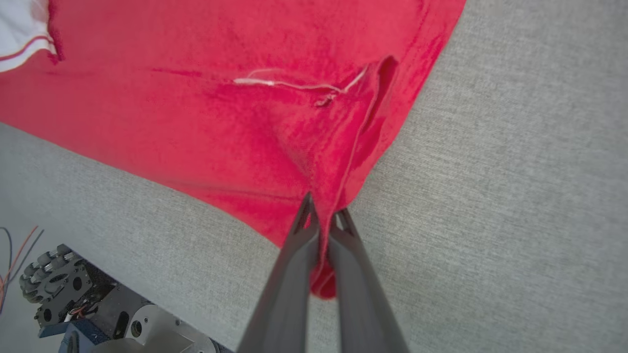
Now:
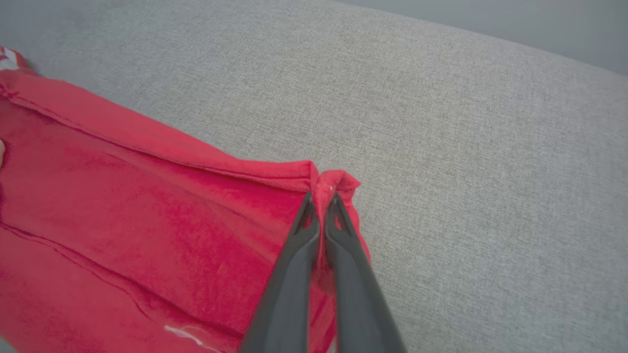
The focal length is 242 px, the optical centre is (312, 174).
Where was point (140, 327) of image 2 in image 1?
[209, 119]
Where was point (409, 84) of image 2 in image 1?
out of view
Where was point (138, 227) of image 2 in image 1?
[189, 38]
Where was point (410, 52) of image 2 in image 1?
out of view
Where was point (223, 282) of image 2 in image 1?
[288, 65]
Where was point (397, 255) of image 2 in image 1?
[491, 11]
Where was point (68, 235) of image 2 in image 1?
[124, 61]
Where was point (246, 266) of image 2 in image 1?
[310, 46]
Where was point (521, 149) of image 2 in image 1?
out of view
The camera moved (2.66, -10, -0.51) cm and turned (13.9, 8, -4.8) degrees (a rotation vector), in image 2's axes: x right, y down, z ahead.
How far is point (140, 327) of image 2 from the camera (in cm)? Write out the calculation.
Same point in image 1: (209, 119)
Lens distortion: too large to triangulate
Estimated depth ≈ 14.6 cm
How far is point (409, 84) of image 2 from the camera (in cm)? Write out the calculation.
Same point in image 1: out of view, so can't triangulate
Estimated depth ≈ 21.6 cm
